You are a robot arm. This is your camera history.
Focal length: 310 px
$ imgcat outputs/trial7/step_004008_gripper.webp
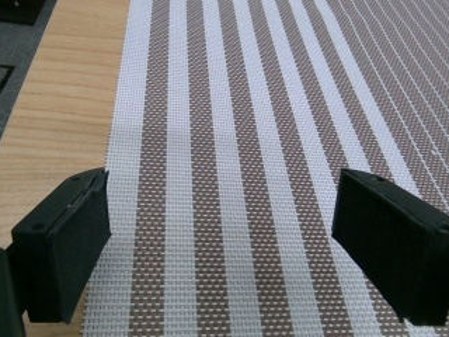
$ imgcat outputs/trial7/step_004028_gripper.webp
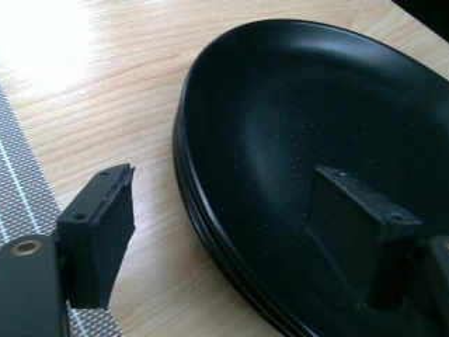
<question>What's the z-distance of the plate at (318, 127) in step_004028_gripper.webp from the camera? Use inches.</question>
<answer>about 8.1 inches</answer>
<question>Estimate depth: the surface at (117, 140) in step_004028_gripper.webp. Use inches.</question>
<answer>about 6.8 inches</answer>
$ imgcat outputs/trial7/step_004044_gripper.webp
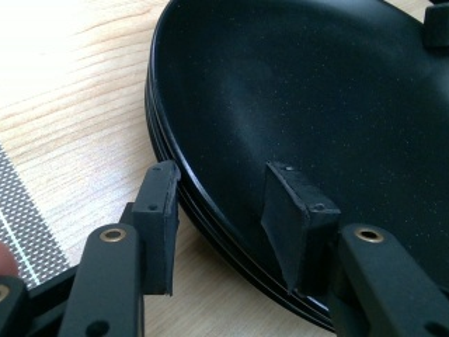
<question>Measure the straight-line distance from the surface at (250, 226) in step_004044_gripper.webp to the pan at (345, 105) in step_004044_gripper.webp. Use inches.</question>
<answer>about 4.9 inches</answer>
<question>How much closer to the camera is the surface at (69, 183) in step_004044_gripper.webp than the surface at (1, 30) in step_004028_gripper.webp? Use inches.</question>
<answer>2.4 inches</answer>
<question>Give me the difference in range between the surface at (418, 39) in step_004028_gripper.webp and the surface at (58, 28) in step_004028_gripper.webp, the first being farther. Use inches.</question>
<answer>about 6.5 inches</answer>
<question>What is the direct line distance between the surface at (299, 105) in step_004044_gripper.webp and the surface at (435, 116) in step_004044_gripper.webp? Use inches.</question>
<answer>about 3.7 inches</answer>
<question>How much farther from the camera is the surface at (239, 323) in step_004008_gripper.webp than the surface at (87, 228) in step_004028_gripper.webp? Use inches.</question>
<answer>1.6 inches</answer>
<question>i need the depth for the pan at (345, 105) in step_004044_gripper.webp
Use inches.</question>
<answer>about 7.6 inches</answer>
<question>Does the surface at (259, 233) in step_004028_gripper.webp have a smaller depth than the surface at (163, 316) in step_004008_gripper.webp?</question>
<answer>no</answer>
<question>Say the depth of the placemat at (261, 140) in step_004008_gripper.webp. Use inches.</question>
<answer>about 6.0 inches</answer>
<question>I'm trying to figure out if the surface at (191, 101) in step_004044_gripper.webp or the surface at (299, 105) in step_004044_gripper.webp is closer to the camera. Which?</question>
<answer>the surface at (191, 101) in step_004044_gripper.webp</answer>
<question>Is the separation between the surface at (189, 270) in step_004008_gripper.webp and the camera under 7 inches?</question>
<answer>yes</answer>
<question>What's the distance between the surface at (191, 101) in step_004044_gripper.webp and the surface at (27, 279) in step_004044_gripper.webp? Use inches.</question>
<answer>about 3.8 inches</answer>
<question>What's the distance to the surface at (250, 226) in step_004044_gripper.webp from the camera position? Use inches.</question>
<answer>about 4.0 inches</answer>
